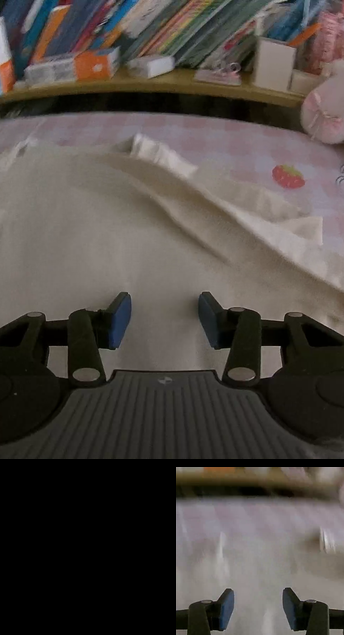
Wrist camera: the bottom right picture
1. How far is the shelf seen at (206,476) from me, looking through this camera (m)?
0.301
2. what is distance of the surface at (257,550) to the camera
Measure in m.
0.259
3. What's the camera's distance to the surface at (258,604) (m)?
0.207
